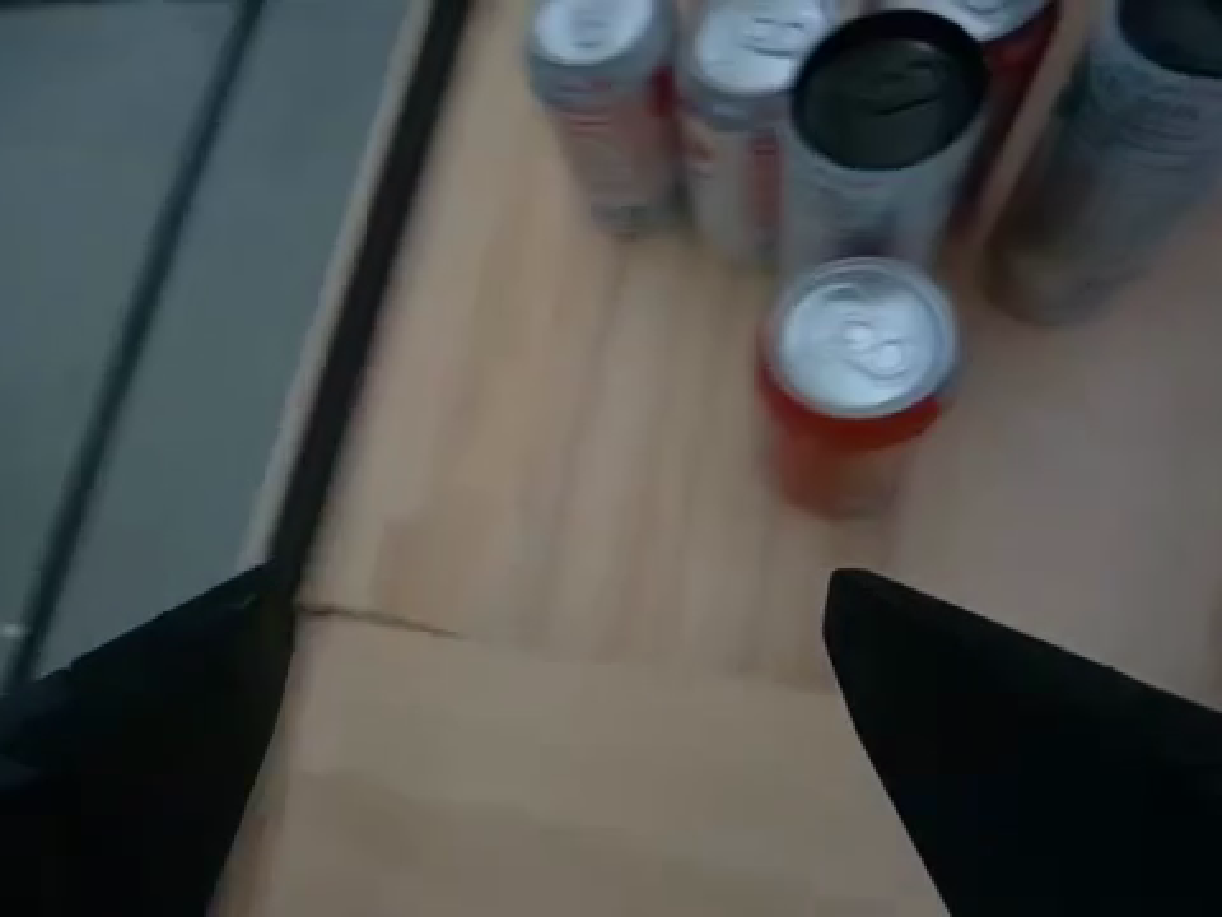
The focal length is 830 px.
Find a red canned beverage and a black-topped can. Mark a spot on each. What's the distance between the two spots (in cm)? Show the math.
Red canned beverage: at (859, 342), depth ≈ 25.3 cm
Black-topped can: at (887, 105), depth ≈ 23.5 cm
Gap across the image ≈ 6.5 cm
Depth gap = 25.3 − 23.5 = 1.8 cm
Total distance = √(gap across the image² + depth gap²) = √(6.5² + 1.8²) = 6.7 cm
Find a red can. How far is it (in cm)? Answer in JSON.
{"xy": [1024, 39], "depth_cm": 26.8}
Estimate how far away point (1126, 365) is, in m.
0.334
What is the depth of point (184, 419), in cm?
151.8
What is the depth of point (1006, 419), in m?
0.343
